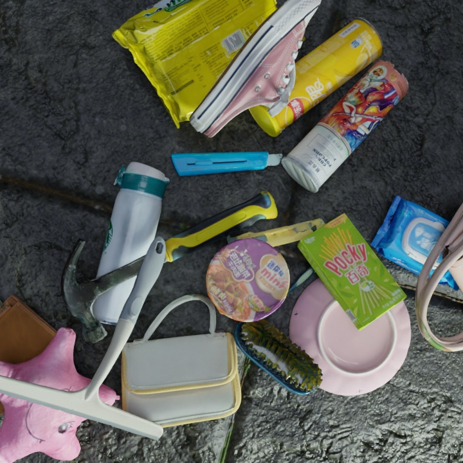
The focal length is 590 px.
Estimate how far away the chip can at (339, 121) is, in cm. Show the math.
Edge pixels: (400, 72), (295, 181)
Real span across the view ≈ 22.7 cm
Span in the image = √((400 − 295)² + (181 − 72)²) = 151 px
Depth = focal length × real span ÷ span in the image = 590 × 22.7 ÷ 151 = 88.7 cm
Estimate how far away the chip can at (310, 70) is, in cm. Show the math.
Edge pixels: (256, 122), (376, 30)
Real span across the view ≈ 22.5 cm
Span in the image = √((376 − 256)² + (122 − 30)²) = 151 px
Depth = focal length × real span ÷ span in the image = 590 × 22.5 ÷ 151 = 87.9 cm
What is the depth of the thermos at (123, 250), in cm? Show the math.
Edge pixels: (145, 164), (106, 324)
Real span across the view ≈ 23.0 cm
Span in the image = √((145 − 106)² + (324 − 164)²) = 165 px
Depth = focal length × real span ÷ span in the image = 590 × 23.0 ÷ 165 = 82.2 cm
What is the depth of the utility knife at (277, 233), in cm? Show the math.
Edge pixels: (228, 242), (324, 223)
Real span across the view ≈ 14.7 cm
Span in the image = √((324 − 228)² + (242 − 223)²) = 98 px
Depth = focal length × real span ÷ span in the image = 590 × 14.7 ÷ 98 = 88.5 cm
